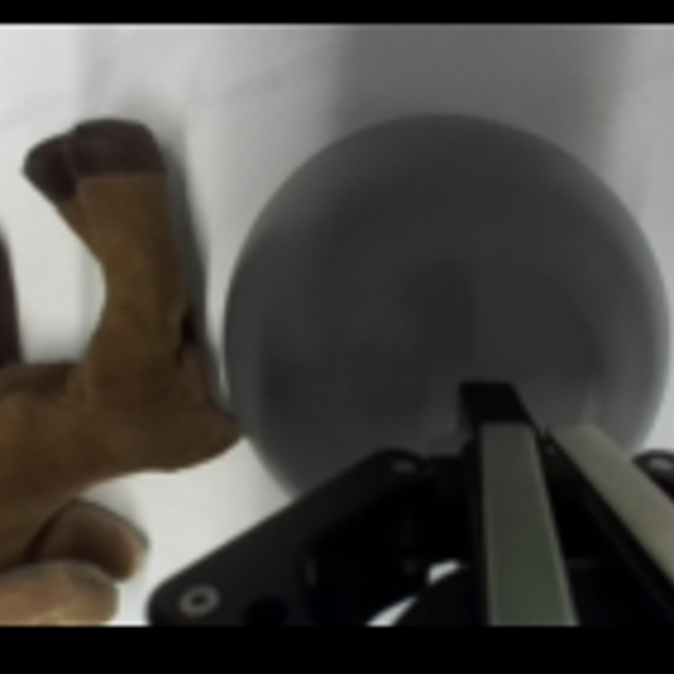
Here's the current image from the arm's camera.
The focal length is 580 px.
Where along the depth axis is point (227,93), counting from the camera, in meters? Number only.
0.217
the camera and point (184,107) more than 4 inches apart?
yes
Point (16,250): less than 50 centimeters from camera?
yes
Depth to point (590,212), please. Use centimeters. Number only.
18.7
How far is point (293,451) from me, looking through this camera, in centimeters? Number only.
19.6
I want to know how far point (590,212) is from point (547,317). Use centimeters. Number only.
4.3
